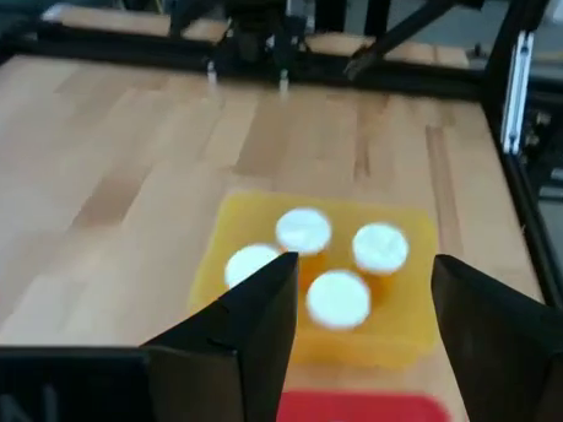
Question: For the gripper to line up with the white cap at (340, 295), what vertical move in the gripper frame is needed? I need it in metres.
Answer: down 0.105 m

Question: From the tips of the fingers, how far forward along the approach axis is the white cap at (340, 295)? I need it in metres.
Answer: ~0.154 m

